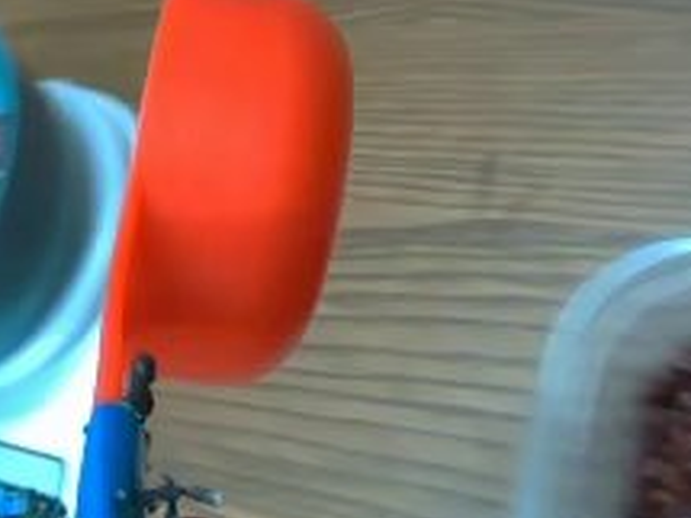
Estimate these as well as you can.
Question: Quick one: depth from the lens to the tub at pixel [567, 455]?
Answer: 10.6 inches

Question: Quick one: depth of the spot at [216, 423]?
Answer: 15.7 inches

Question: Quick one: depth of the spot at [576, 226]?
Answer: 14.3 inches

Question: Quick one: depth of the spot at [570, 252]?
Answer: 14.2 inches

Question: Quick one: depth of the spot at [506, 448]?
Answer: 13.7 inches

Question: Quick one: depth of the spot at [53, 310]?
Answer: 15.8 inches

